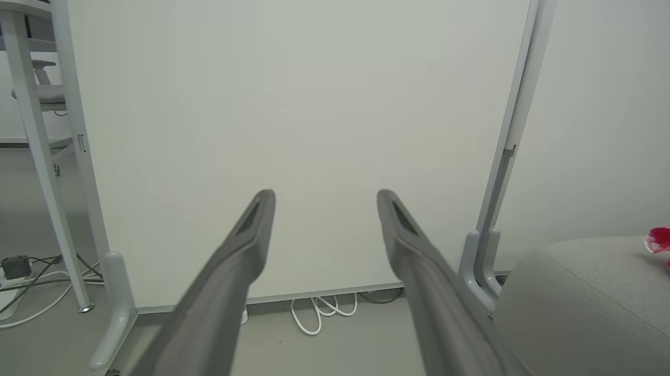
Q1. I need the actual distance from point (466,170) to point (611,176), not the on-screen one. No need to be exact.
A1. 23 inches

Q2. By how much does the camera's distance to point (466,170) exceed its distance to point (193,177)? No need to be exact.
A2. 6 inches

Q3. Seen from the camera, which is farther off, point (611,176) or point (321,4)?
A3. Point (611,176)

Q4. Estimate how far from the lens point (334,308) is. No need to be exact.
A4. 32 inches

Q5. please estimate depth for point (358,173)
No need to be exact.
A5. 26 inches

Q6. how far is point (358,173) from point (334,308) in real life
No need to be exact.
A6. 17 inches

